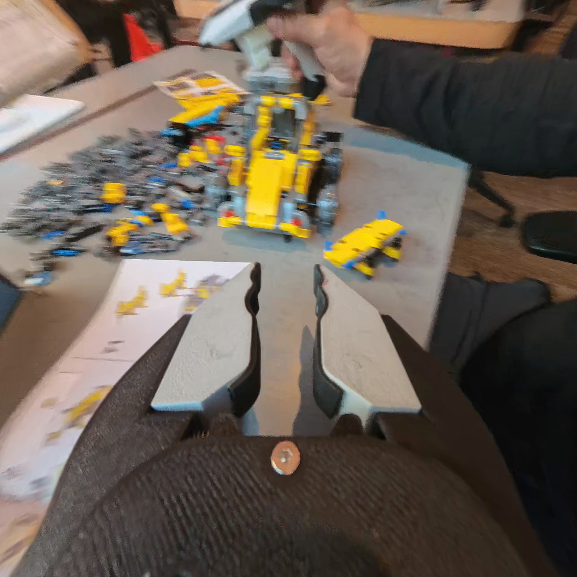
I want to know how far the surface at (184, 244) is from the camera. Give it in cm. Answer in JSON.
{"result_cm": 24.8}
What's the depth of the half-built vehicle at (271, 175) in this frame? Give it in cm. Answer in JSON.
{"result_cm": 22.5}
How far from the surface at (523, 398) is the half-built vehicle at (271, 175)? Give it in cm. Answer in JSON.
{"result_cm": 28.7}
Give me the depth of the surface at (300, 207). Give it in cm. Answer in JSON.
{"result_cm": 23.2}
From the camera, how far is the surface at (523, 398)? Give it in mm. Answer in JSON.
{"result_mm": 199}
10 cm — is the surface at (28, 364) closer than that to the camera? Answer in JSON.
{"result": false}
